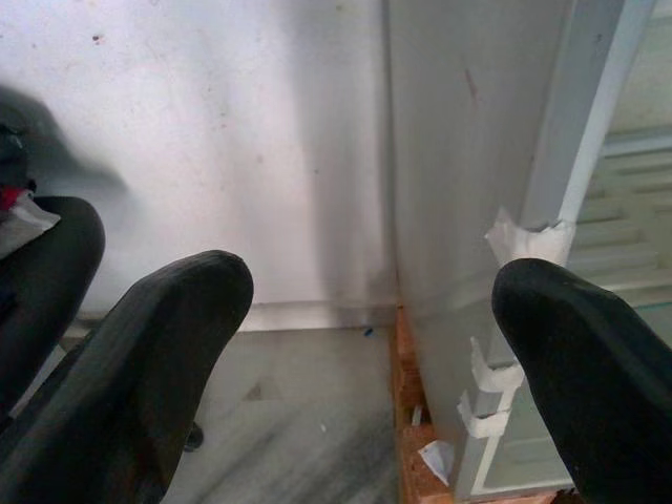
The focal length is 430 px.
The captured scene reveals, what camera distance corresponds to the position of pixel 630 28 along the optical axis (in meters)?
0.143

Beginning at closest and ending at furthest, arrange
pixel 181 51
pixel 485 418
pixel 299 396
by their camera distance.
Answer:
pixel 485 418 → pixel 181 51 → pixel 299 396

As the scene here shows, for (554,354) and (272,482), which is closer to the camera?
(554,354)

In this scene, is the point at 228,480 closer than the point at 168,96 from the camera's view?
No

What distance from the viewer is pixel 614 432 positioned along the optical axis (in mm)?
63

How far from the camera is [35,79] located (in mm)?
620

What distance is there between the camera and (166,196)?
0.756 metres

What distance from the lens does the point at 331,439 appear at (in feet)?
2.670

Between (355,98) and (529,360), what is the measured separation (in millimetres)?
593

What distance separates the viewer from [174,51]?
0.589 metres

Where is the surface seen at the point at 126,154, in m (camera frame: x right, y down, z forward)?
(-0.348, -0.159, 0.701)

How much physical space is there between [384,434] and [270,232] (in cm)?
43.8

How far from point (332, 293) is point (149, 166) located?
42.9cm

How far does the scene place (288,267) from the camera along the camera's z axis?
86.6 cm

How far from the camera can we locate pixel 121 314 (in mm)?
67

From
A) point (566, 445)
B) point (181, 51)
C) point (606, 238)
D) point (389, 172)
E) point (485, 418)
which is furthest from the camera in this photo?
point (389, 172)

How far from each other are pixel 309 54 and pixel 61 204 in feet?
1.377

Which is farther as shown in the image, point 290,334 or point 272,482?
point 290,334

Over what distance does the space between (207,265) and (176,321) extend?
0.064 ft

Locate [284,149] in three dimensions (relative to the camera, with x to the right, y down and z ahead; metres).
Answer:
(-0.088, -0.164, 0.689)

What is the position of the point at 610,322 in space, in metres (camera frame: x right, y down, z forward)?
(0.043, 0.011, 0.067)

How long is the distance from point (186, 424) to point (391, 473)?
2.588ft

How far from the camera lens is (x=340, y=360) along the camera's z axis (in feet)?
3.002
